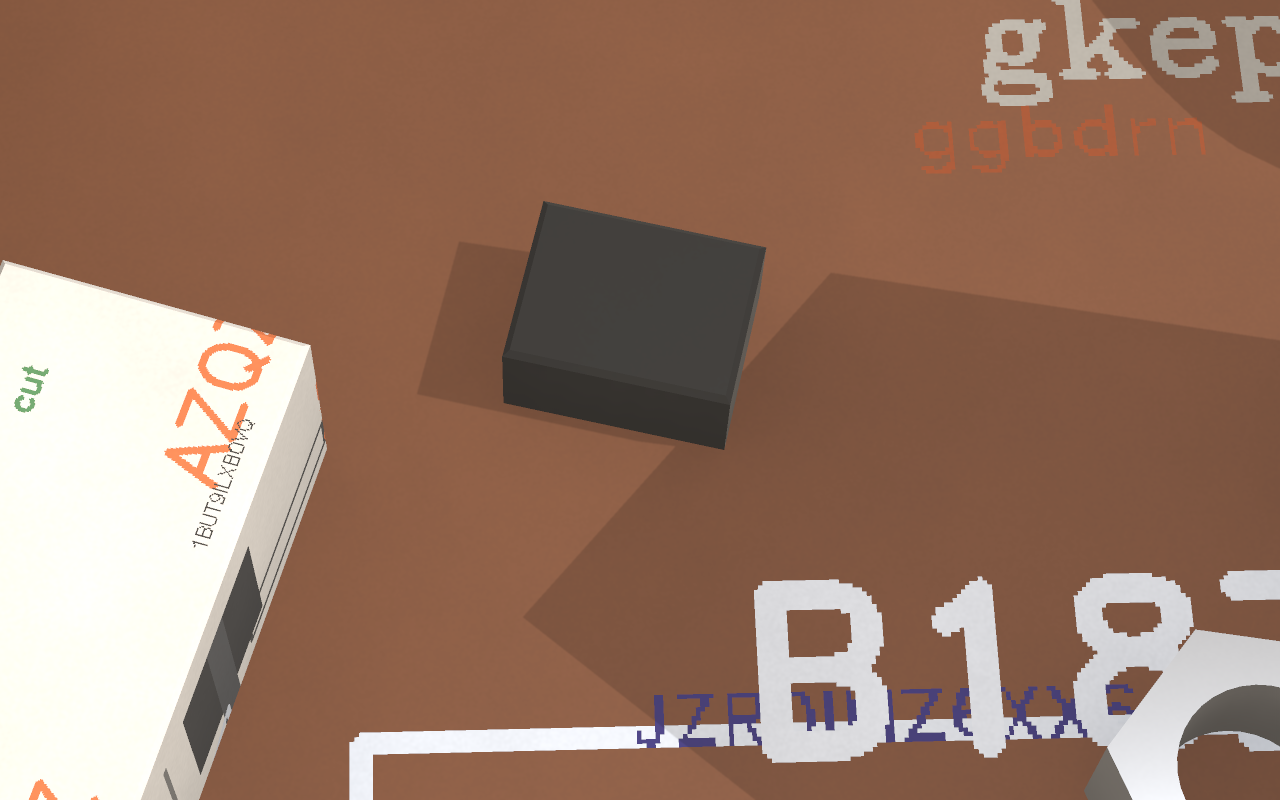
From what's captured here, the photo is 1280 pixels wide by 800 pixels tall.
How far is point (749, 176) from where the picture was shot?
0.483 meters

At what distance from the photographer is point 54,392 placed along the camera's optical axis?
1.387 ft

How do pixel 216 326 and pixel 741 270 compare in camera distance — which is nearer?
pixel 216 326

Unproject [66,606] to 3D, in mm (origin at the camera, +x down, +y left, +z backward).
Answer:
(28, 77, -410)

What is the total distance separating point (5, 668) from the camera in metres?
0.406

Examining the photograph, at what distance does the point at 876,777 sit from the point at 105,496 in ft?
0.386

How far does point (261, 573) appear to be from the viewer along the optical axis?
0.437 meters

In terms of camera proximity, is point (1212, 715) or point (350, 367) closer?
point (1212, 715)

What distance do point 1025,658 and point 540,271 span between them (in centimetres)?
9.2

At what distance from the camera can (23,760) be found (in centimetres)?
40.1

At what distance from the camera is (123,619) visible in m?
0.409

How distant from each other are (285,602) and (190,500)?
0.128 feet

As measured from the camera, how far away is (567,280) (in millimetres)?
454

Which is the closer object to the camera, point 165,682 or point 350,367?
point 165,682

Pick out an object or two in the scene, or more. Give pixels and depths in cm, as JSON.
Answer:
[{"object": "block", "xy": [632, 325], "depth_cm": 45.1}]

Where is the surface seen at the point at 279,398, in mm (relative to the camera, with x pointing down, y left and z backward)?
(0, 50, -423)

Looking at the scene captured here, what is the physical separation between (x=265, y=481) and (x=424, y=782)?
51 millimetres

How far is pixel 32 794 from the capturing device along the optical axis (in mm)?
399
